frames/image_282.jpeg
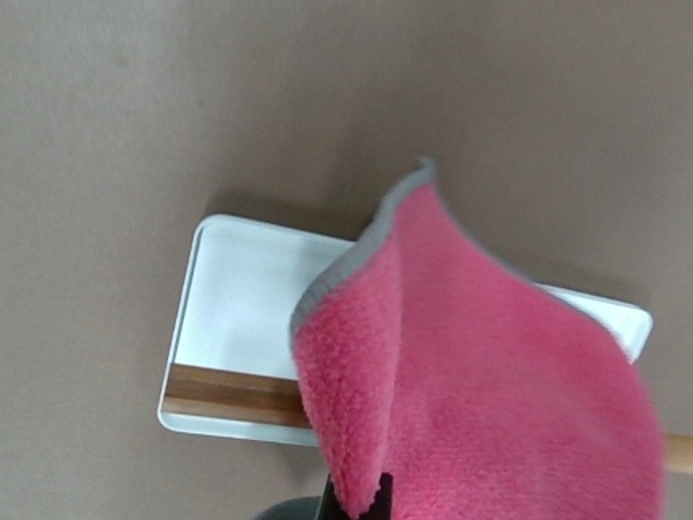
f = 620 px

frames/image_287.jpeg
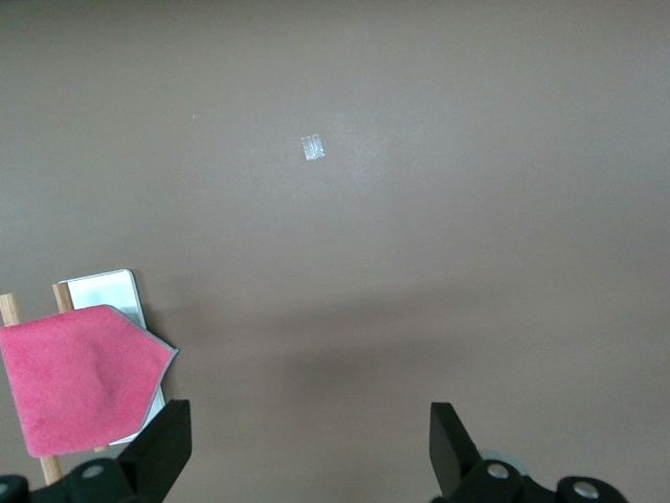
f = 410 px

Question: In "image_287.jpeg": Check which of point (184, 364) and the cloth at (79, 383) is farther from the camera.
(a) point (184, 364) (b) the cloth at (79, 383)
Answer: (a)

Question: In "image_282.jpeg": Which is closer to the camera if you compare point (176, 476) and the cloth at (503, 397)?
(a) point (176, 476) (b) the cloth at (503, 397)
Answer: (b)

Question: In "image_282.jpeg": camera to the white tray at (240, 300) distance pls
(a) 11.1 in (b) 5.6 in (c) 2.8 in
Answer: (a)

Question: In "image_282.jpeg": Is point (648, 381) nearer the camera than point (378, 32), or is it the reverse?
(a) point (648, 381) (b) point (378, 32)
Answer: (b)

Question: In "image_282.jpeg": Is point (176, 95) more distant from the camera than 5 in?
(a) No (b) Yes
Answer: (b)

